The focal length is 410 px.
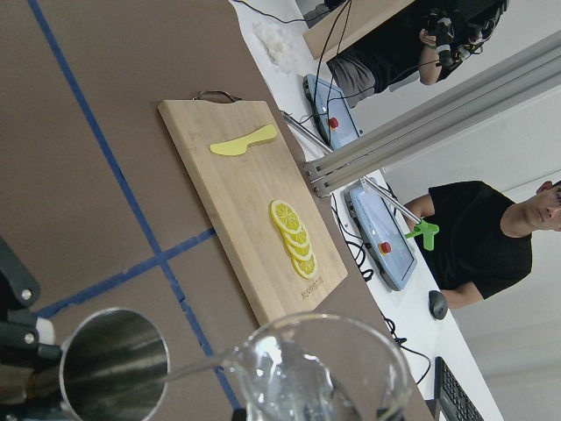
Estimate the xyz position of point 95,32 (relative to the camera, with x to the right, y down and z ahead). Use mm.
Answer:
(-218, -208, 475)

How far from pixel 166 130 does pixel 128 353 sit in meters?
0.359

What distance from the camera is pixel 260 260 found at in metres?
0.521

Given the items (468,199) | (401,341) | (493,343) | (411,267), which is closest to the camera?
(401,341)

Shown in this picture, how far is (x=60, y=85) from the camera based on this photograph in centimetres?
40.9

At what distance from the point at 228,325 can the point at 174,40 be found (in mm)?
410

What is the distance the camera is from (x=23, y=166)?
34.9 centimetres

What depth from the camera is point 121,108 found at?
0.461 m

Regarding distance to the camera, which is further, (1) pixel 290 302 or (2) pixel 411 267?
(2) pixel 411 267

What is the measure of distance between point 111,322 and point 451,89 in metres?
0.568

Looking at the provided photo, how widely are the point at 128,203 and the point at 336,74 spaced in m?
1.178

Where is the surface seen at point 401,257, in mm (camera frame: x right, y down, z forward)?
(344, 138, 1160)

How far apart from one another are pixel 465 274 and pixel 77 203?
1.621 meters

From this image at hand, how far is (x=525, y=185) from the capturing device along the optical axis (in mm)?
2275

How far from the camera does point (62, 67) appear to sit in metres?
0.420

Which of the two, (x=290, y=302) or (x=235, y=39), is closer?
(x=290, y=302)

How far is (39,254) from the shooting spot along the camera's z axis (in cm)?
33.1

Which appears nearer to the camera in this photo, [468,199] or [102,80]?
[102,80]

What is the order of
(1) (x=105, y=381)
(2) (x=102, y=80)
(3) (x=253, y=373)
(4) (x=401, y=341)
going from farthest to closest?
(4) (x=401, y=341)
(2) (x=102, y=80)
(1) (x=105, y=381)
(3) (x=253, y=373)

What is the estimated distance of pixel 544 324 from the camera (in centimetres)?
243.8

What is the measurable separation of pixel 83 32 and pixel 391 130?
17.44 inches

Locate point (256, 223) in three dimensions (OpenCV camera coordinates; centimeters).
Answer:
(-3.4, 1.9, 54.4)

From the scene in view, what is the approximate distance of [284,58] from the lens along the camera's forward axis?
3.535 feet
